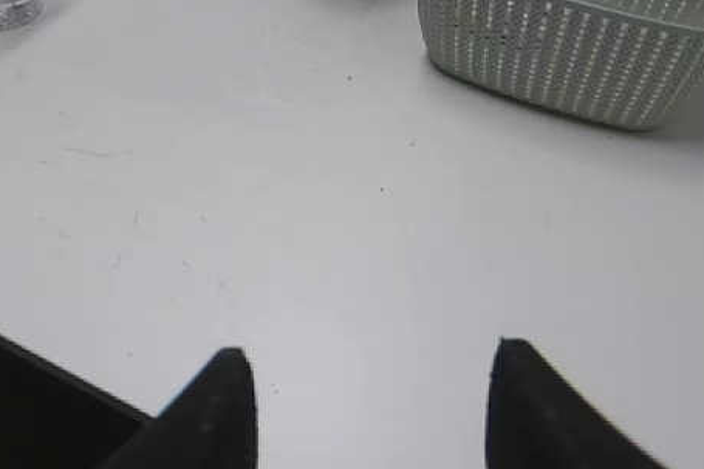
Estimate how far the basket at (590, 10) sits to the left or right of the gripper tips.
Right 12.5 centimetres.
Please tell me if, in the camera image, the end effector must shift up or down to be aimed at the basket at (590, 10).
Up.
How far is the basket at (590, 10) in front of your fingers, counting only the direction they point?
33.6 centimetres.
